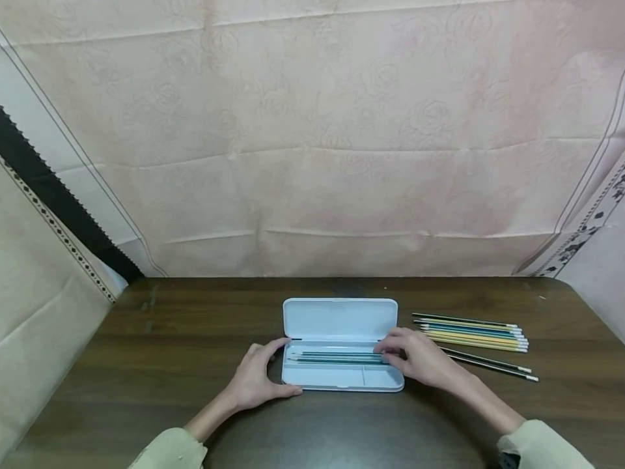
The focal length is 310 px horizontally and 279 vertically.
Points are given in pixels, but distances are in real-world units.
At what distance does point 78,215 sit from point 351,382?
585 millimetres

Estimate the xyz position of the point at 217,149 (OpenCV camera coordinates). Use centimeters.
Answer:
(-15.0, -14.9, 48.1)

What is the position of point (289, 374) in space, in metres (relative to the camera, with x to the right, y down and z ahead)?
(-0.040, 0.263, 0.522)

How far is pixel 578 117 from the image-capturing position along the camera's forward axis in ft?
1.547

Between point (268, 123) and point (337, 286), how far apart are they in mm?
418

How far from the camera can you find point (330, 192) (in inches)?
21.15

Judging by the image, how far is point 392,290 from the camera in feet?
2.287

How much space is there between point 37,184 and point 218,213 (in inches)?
11.50

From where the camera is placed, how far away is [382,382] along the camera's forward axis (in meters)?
0.517

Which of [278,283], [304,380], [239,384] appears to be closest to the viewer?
[239,384]

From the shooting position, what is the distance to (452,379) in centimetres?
44.3

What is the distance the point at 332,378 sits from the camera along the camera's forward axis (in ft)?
1.696

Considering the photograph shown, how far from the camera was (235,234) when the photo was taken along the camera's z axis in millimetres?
619

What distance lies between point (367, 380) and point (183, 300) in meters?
0.431

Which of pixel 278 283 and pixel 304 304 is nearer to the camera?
pixel 304 304

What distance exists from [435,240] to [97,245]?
680mm

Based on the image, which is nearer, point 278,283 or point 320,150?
point 320,150

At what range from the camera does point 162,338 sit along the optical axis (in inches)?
23.31

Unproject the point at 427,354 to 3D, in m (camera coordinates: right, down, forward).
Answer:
(0.170, 0.197, 0.470)

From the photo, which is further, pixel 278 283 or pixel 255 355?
pixel 278 283

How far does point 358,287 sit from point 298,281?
0.140 metres

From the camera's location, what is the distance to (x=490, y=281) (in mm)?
725

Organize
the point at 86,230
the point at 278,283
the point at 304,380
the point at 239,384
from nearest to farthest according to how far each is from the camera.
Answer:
the point at 239,384 → the point at 304,380 → the point at 86,230 → the point at 278,283
